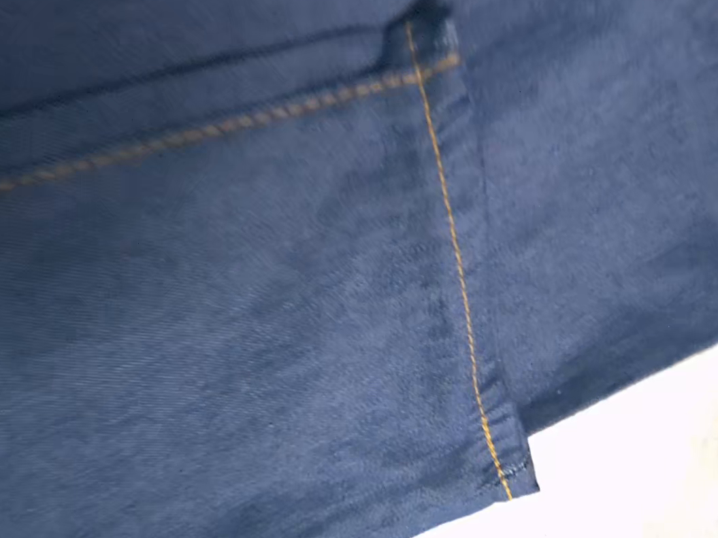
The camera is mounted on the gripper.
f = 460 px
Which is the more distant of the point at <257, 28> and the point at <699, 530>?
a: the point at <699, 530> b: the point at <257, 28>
a
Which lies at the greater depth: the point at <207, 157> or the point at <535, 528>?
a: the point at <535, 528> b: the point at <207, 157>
a
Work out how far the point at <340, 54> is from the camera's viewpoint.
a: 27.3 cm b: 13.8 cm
b
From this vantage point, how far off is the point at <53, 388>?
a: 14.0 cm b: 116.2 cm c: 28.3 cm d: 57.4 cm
a
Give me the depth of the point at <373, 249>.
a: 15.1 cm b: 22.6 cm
a
